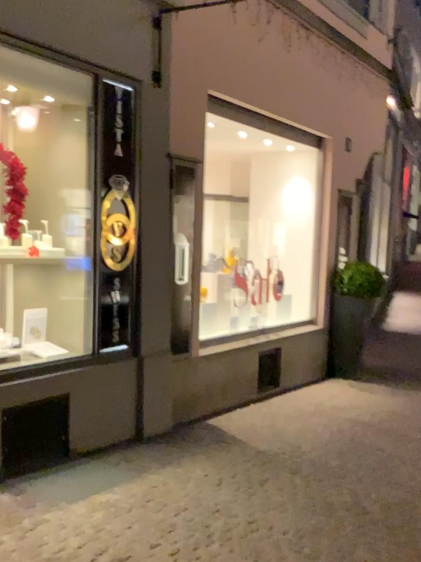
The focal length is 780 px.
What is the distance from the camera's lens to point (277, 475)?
481cm

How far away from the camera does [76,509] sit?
12.8 ft

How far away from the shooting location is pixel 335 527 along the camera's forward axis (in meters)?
4.02

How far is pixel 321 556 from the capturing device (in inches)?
142

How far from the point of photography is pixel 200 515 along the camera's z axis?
3.98 meters
